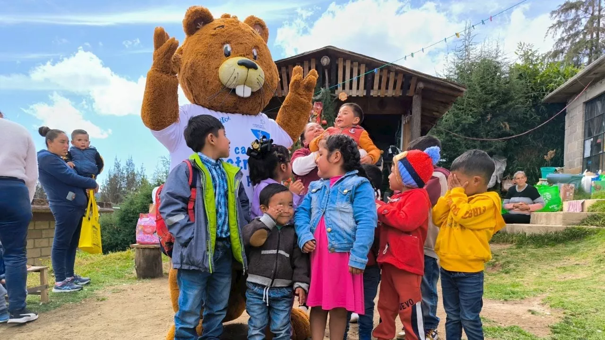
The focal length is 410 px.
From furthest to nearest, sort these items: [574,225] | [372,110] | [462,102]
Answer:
[462,102]
[372,110]
[574,225]

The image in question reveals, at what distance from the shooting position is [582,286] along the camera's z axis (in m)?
4.60

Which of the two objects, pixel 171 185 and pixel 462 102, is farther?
pixel 462 102

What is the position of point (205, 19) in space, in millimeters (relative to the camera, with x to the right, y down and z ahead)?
(-793, -1235, 3352)

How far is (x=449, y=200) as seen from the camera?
2.70m

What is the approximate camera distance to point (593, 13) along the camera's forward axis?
20797mm

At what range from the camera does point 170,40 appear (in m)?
2.70

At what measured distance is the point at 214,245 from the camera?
8.27 ft

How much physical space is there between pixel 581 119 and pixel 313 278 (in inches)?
478

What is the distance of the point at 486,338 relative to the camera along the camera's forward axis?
3297mm

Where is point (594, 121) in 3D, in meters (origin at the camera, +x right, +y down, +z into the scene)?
(7.80, -1.29, 10.91)

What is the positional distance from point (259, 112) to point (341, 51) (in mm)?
5172

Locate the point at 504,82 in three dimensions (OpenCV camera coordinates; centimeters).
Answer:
(693, -301, 1402)

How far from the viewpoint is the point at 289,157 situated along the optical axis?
10.5 feet

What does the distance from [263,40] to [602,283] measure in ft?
14.9

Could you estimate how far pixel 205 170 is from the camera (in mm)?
2586

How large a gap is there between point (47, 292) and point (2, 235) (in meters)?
1.54

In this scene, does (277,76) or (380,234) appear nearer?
(380,234)

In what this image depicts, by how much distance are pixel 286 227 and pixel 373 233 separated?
0.58 meters

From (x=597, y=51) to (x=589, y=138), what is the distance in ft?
38.9

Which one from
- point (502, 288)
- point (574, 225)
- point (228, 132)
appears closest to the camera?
point (228, 132)

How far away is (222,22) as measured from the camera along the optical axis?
10.9ft

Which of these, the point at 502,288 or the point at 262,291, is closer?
the point at 262,291
